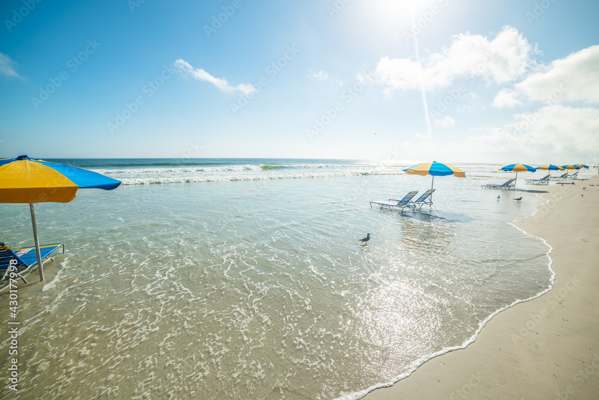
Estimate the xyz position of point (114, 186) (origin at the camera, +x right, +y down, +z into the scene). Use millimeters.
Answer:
(-3837, -285, 4680)

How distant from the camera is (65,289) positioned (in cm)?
462

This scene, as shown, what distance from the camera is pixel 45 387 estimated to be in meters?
2.69

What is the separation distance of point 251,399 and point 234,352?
0.73m

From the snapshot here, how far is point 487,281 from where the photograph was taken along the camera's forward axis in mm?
4945

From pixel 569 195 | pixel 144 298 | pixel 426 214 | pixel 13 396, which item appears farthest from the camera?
pixel 569 195

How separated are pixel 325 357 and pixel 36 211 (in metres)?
15.1

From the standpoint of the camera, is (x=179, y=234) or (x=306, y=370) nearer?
(x=306, y=370)

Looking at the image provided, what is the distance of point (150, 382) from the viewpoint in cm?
273

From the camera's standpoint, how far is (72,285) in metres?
4.79

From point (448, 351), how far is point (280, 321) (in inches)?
97.4

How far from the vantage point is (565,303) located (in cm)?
418

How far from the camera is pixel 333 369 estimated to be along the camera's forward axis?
2.89m

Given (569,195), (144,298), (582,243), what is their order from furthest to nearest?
(569,195) → (582,243) → (144,298)

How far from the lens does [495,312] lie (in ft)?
12.9

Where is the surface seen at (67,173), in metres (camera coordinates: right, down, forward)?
(-4.29, -0.49, 4.18)

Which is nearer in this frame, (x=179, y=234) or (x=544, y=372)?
(x=544, y=372)

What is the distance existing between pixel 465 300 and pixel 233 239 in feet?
20.3

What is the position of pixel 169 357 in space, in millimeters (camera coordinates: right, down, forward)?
(-1766, 2137, 3078)

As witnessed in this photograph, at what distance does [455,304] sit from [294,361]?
3.13 metres

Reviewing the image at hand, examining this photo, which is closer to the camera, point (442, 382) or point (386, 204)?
point (442, 382)

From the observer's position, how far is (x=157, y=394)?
2.60m

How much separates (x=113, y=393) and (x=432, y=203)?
15.0m
